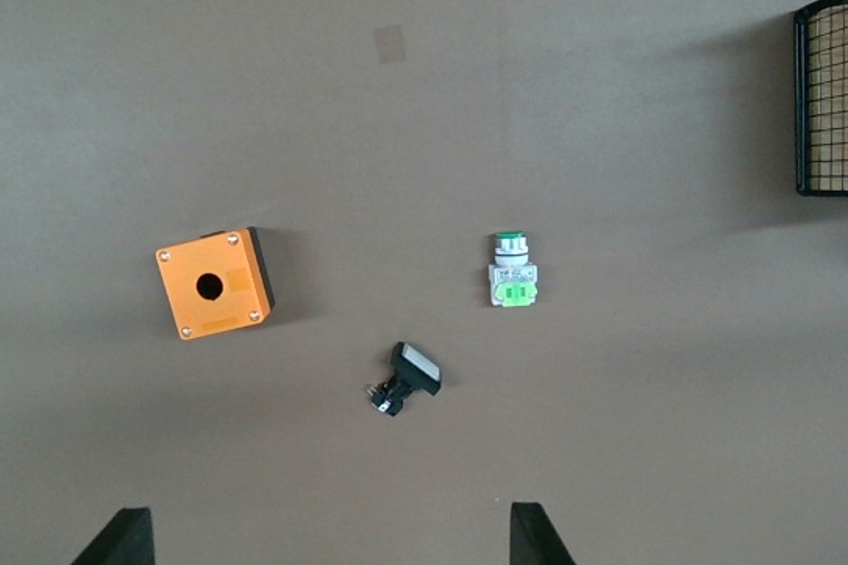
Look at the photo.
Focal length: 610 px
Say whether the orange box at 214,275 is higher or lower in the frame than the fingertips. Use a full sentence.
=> In the frame, the orange box at 214,275 appears higher than the fingertips.
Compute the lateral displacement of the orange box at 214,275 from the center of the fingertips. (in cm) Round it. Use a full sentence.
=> The side offset from the fingertips to the orange box at 214,275 works out to 12 cm to the left.
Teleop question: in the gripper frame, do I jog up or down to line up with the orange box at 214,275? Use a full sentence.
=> In the gripper's own frame, pointing straight at the orange box at 214,275 requires the gripper to move up.
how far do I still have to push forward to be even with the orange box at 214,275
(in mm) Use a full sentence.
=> The approach-axis offset between the TCP and the orange box at 214,275 is 331 mm.
